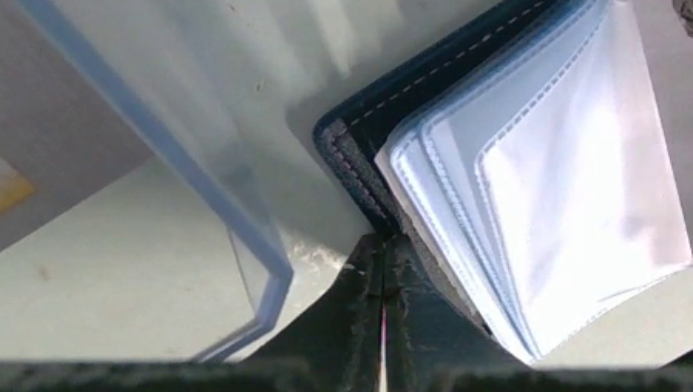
range to pixel [544, 73] = 126 mm
pixel [40, 130] depth from viewpoint = 82 mm
pixel [119, 76] depth value = 106 mm
estimated depth of pixel [233, 215] = 134 mm
farther from lens, pixel [158, 53] or pixel [260, 278] = pixel [260, 278]
distance pixel [119, 76] to pixel [544, 73] = 77 mm
